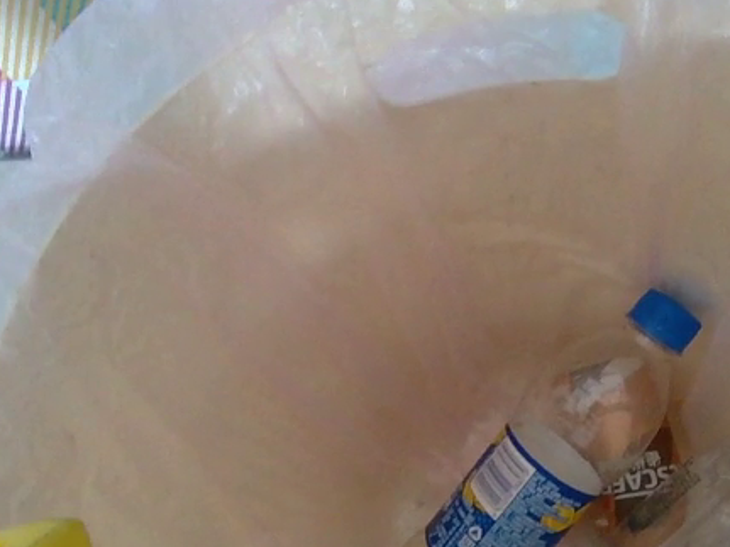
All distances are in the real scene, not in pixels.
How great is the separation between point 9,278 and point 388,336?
192 mm

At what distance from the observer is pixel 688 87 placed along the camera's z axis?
212 mm

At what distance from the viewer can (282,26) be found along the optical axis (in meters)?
0.208

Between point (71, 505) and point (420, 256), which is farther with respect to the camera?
point (420, 256)

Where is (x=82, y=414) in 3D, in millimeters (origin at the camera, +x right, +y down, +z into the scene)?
(-79, 40, 190)

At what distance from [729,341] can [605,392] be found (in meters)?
0.060

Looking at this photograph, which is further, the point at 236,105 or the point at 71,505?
the point at 236,105

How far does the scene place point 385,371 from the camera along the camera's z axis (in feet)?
1.156

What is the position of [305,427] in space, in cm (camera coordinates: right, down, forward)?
(-2.7, 7.2, 31.1)

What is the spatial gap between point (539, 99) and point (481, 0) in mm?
48

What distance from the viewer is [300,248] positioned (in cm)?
26.2

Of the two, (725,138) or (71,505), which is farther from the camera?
(725,138)

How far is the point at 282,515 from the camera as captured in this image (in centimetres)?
28.6

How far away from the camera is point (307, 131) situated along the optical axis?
23.4 centimetres

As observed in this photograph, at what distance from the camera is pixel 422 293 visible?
33.2cm

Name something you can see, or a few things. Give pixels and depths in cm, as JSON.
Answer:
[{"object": "bin", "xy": [221, 381], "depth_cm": 25.3}]

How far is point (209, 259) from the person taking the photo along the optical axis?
0.758ft

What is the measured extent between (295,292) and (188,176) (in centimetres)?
7.6
